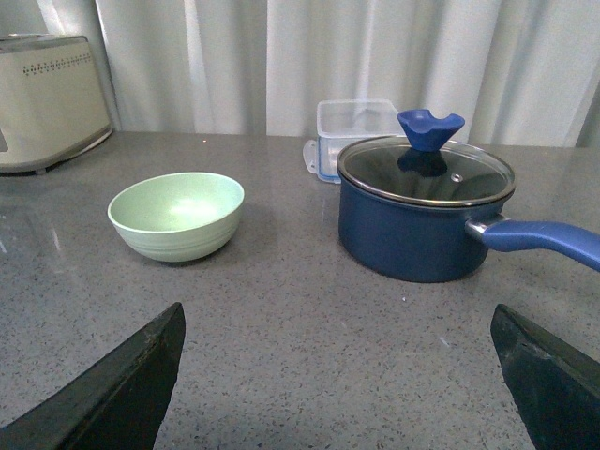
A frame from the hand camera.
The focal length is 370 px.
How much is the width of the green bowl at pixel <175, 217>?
Probably around 12 cm.
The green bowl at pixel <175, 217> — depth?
That's 44 cm.
